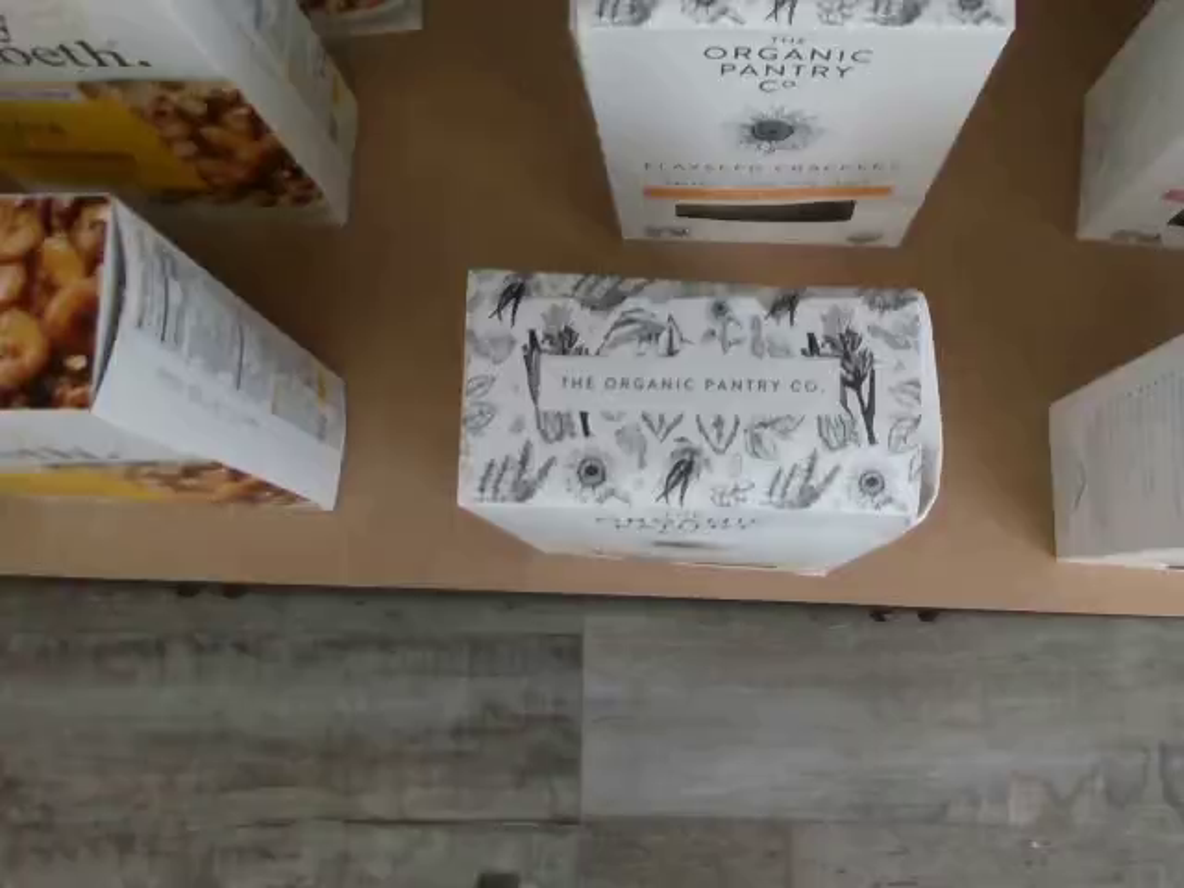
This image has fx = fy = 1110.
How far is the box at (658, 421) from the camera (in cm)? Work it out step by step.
Real size ≈ 12.2 cm
Edge pixels: (464, 412), (941, 436)
Size in pixels = √((941 − 464)² + (436 − 412)²) = 478 px
Depth = focal length × real size / size in pixels = 1110 × 12.2 / 478 = 28.3 cm
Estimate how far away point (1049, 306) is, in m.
0.47
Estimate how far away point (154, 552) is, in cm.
47.8
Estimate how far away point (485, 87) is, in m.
0.51
